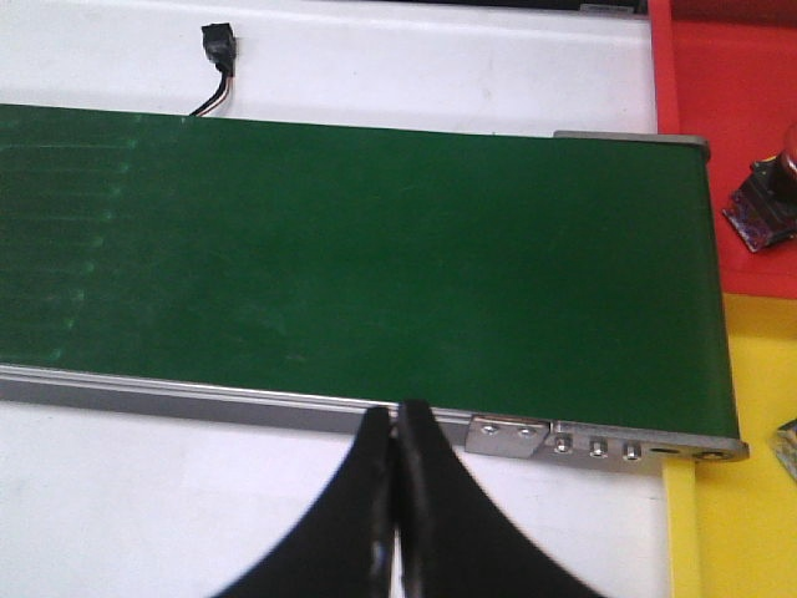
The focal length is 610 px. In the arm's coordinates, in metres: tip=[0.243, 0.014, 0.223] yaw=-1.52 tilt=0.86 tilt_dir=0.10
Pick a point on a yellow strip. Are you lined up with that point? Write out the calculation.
Yellow strip: pixel (679, 470)
Going straight down, the gripper lands at: (431, 539)
Gap right in the image ≈ 0.115 m
Gap up in the image ≈ 0.032 m
Image right, in the arm's axes = (cos(yaw), sin(yaw)) = (cos(-1.52), sin(-1.52)) = (0.051, -0.999)
Image up, in the arm's axes = (-sin(yaw), cos(yaw)) = (0.999, 0.051)
Move = gap right × image right + gap up × image up = 0.115 × (0.051, -0.999) + 0.032 × (0.999, 0.051) = (0.038, -0.113) m
Goal = tip + move = (0.243, 0.014) + (0.038, -0.113) = (0.281, -0.099) m
Distance to move = √(0.038² + (-0.113)²) = 0.119 m
Lined up (within 0.02 m)? 0.119 ≥ 0.02, so no
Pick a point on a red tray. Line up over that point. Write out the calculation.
Red tray: pixel (724, 52)
Going straight down, the gripper lands at: (431, 539)
Gap right in the image ≈ 0.214 m
Gap up in the image ≈ 0.316 m
Image right, in the arm's axes = (cos(yaw), sin(yaw)) = (cos(-1.52), sin(-1.52)) = (0.051, -0.999)
Image up, in the arm's axes = (-sin(yaw), cos(yaw)) = (0.999, 0.051)
Move = gap right × image right + gap up × image up = 0.214 × (0.051, -0.999) + 0.316 × (0.999, 0.051) = (0.327, -0.198) m
Goal = tip + move = (0.243, 0.014) + (0.327, -0.198) = (0.570, -0.184) m
Distance to move = √(0.327² + (-0.198)²) = 0.382 m
Lined up to begin with (within 0.02 m)? 0.382 ≥ 0.02, so no
